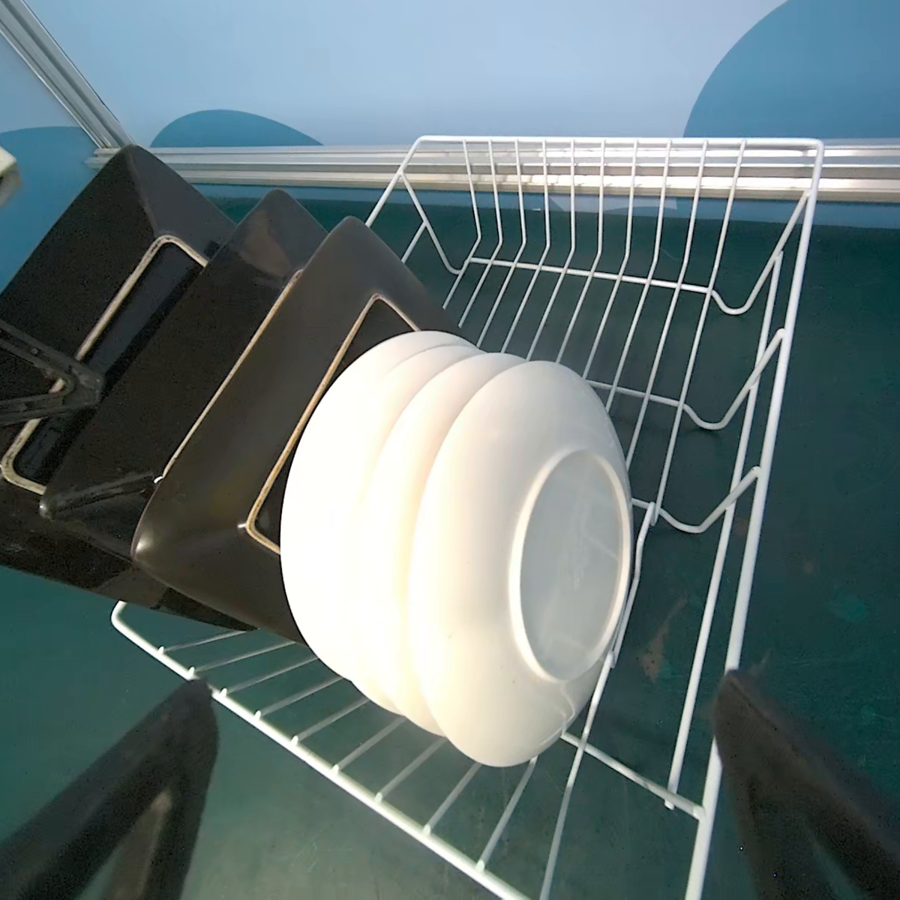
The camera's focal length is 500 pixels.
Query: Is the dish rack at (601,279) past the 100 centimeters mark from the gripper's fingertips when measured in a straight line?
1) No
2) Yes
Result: 1
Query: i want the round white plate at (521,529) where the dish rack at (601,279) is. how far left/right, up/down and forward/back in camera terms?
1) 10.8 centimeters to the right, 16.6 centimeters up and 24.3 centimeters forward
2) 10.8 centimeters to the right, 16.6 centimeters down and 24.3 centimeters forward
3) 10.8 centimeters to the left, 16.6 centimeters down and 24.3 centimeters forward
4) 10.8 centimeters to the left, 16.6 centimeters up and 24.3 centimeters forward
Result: 1
